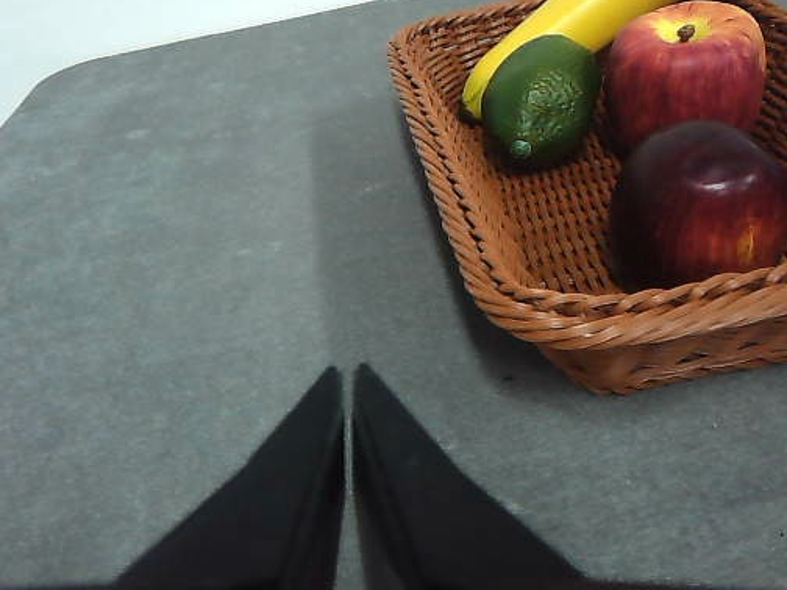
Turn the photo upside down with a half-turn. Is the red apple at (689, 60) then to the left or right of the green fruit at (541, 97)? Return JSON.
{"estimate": "left"}
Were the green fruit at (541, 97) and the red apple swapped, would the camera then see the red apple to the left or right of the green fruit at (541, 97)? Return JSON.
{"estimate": "left"}
